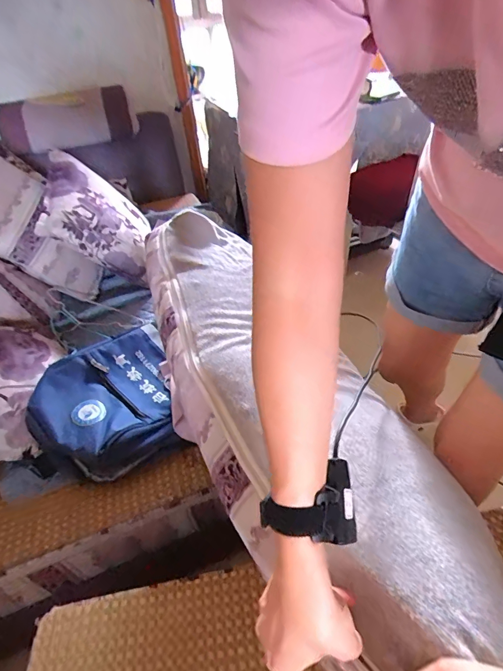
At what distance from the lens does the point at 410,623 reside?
1.042 ft

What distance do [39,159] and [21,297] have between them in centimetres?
72.1

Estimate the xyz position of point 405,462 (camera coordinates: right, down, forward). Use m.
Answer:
(0.192, 0.159, 0.465)

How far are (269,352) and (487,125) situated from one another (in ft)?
0.629

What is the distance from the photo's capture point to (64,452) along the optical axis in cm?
69.1

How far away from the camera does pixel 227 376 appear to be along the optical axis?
20.36 inches

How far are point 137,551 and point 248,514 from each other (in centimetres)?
41.3

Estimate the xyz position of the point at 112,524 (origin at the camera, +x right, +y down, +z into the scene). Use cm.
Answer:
(-24.1, 33.0, 65.0)

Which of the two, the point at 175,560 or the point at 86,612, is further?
the point at 175,560

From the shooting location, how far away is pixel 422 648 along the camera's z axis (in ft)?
1.002

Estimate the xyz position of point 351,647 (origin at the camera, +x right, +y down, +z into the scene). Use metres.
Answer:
(0.077, 0.241, 0.288)

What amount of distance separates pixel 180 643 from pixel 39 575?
1.020ft

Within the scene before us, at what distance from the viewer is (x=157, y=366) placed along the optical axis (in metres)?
0.893

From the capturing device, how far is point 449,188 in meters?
0.392

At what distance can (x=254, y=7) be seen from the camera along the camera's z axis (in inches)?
7.38

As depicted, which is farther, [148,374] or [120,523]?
[148,374]

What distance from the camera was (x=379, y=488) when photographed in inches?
16.19

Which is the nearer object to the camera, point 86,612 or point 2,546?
point 86,612

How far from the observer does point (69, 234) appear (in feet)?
3.364

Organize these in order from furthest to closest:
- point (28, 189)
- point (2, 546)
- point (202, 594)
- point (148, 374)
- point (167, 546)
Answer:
point (28, 189) → point (148, 374) → point (167, 546) → point (2, 546) → point (202, 594)

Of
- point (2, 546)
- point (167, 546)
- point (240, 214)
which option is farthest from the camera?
point (240, 214)

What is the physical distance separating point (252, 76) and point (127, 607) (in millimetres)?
669

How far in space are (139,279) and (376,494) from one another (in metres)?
0.991
